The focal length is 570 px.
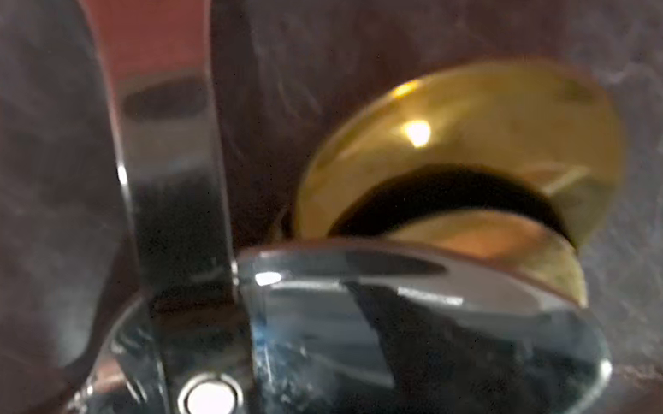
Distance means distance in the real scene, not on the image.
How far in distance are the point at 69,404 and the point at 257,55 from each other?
0.184 feet

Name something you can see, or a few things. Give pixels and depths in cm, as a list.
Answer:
- shiny steel spoon [172,199]: 6.1 cm

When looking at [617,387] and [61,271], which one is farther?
[617,387]

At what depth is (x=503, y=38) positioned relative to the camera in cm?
8.8

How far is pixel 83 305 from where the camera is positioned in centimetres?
7.7

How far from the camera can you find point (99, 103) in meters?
0.07

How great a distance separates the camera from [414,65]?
8.4 cm

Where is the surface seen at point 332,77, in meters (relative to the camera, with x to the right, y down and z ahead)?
(-0.001, -0.016, 0.079)

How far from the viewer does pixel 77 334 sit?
78mm

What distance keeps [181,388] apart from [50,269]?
0.081ft

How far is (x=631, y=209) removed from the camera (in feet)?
0.37

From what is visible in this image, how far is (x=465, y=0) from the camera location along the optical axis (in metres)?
0.08

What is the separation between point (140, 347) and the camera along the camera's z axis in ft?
0.23

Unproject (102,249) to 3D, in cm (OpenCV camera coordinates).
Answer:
(-3.2, 0.5, 7.5)

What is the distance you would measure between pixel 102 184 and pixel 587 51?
7.2 cm
